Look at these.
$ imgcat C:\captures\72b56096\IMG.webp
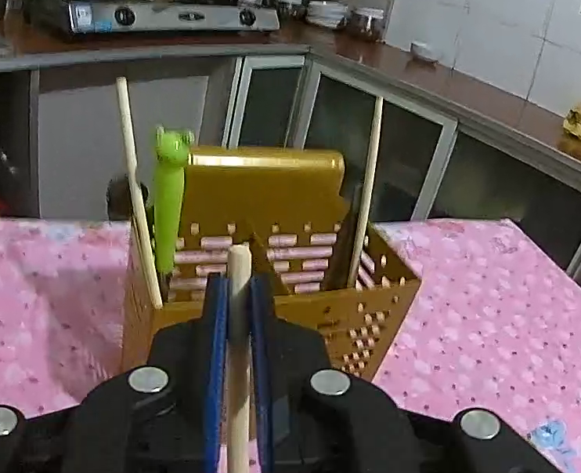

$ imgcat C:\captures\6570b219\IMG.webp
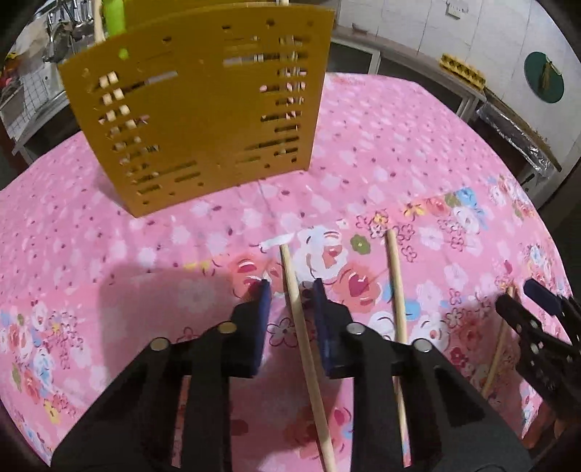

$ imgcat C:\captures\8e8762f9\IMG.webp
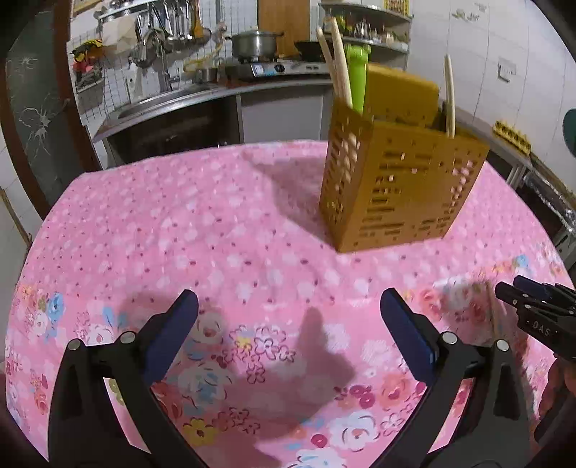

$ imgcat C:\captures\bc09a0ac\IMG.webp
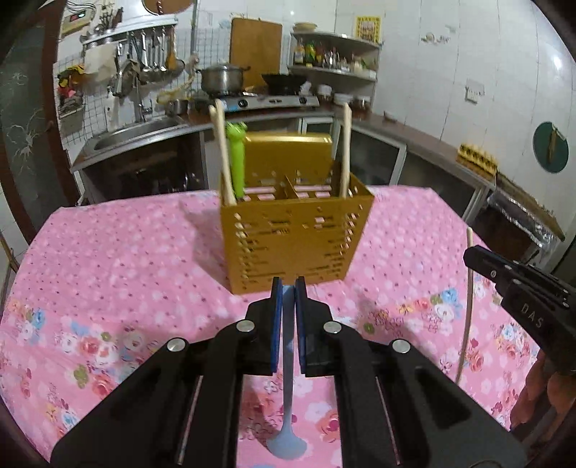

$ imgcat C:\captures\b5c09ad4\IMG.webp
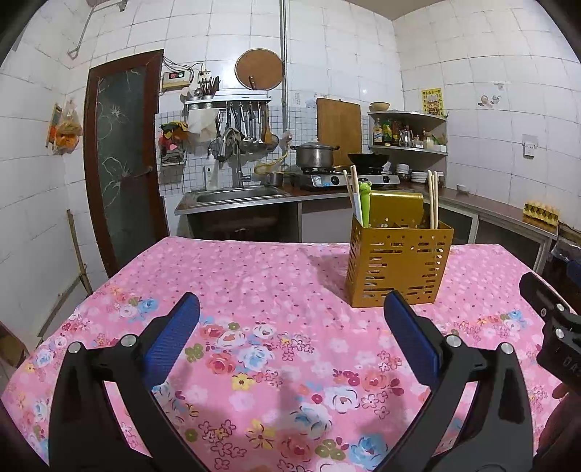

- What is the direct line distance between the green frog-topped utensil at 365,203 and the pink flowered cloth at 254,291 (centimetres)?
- Somewhere around 22.9 cm.
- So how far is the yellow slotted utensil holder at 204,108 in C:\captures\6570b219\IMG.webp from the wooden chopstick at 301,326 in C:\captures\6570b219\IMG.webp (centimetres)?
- Roughly 13.3 cm.
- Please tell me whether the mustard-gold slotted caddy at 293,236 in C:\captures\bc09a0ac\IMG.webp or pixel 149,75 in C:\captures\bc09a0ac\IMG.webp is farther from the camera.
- Pixel 149,75 in C:\captures\bc09a0ac\IMG.webp lies farther out.
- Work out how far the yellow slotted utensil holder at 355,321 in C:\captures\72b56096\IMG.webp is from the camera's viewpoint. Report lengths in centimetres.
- The yellow slotted utensil holder at 355,321 in C:\captures\72b56096\IMG.webp sits about 26.3 cm away.
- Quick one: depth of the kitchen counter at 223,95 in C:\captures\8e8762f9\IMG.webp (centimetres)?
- 75.5 cm, roughly.
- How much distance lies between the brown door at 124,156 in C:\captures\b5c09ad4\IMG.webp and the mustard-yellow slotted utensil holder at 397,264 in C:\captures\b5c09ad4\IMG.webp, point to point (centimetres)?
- ~172.1 cm
